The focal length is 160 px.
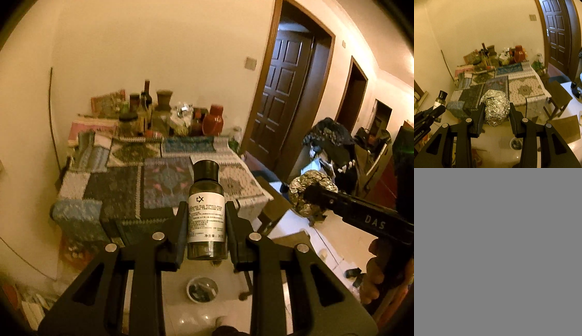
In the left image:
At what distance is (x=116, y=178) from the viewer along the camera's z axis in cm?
50.0

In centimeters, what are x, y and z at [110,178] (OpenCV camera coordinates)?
(-34.3, 4.2, 49.0)

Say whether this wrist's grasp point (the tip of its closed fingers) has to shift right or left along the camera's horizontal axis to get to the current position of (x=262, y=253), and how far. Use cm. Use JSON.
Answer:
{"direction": "right", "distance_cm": 2.6}

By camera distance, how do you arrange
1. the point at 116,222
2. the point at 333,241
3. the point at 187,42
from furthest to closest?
the point at 333,241 → the point at 187,42 → the point at 116,222

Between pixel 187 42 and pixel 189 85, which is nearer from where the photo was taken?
pixel 187 42

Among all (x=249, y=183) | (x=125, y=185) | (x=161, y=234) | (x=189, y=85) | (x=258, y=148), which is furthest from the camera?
(x=258, y=148)

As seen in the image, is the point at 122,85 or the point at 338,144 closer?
the point at 122,85

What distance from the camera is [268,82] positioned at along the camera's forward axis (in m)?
1.817

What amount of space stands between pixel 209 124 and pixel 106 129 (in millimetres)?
522

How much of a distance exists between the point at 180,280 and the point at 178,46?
1470 millimetres

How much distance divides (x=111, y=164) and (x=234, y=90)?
0.921 metres

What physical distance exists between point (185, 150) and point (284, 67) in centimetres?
176.0

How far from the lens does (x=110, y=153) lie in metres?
0.598

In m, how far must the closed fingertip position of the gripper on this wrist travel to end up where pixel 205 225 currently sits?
0.035

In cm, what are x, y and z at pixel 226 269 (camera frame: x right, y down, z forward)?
(13.1, 71.7, 94.8)

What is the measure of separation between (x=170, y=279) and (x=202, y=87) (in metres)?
1.283

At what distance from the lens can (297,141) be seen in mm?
1667

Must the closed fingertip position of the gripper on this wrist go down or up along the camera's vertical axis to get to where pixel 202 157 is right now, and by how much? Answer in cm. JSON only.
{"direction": "up", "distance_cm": 7.4}

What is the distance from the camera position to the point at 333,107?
139.4 cm

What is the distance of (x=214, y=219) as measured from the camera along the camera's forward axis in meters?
0.099

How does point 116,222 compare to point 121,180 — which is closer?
point 116,222

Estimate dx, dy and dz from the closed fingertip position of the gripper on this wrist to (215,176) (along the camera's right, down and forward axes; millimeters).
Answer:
(7, -28, -9)

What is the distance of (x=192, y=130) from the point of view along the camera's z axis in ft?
2.668

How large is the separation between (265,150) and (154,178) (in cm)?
190.3

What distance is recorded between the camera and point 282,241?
710 millimetres

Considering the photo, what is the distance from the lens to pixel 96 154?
1.797 feet

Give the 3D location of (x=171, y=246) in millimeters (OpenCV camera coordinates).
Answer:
(-19, 41, 74)
